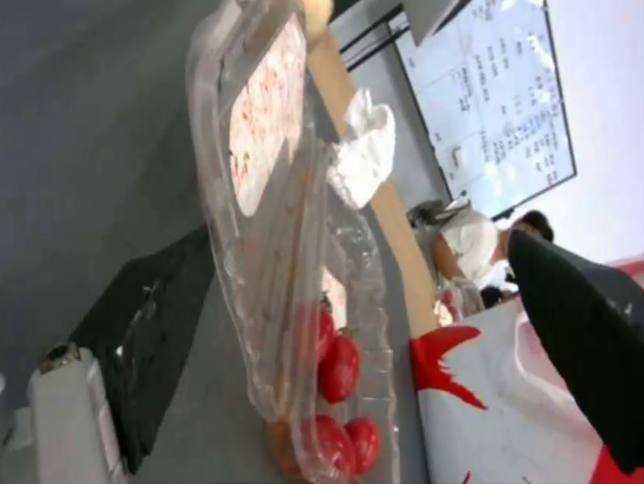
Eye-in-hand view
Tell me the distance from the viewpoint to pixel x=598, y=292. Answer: 0.084 metres
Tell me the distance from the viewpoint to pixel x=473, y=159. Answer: 2.932 metres
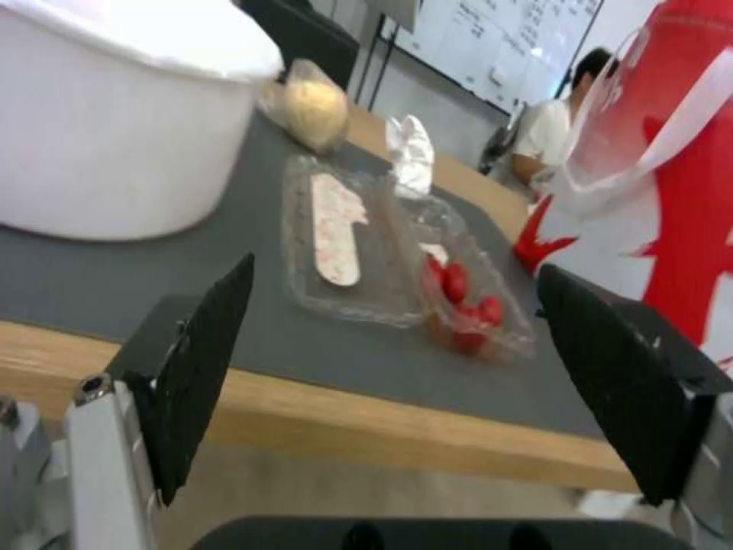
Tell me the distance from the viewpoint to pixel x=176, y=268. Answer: 0.213 metres
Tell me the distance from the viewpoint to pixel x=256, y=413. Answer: 0.182 metres
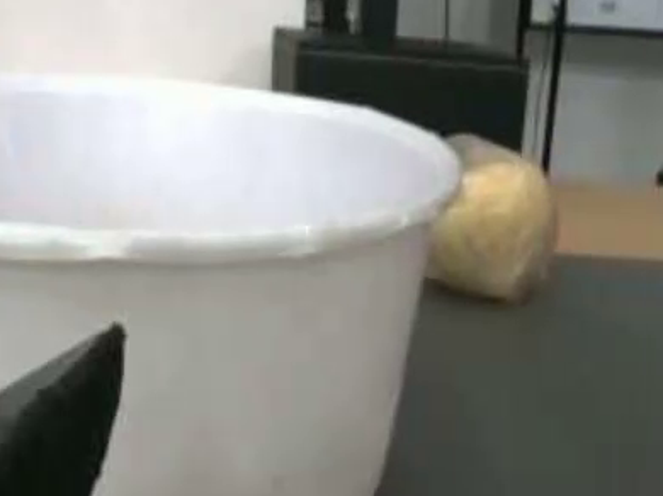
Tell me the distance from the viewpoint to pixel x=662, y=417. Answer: 0.360 metres
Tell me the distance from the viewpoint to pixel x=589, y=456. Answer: 0.326 metres
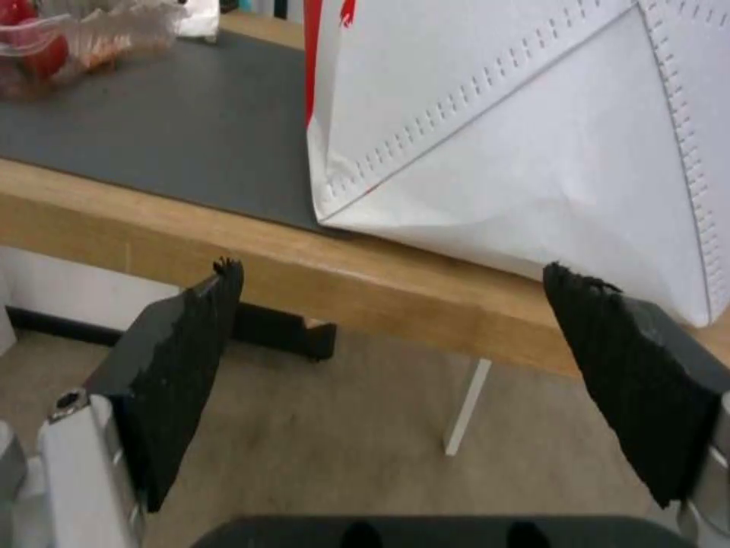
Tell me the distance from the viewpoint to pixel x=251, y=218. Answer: 0.179 metres
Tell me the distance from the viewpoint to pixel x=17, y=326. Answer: 1.122 metres
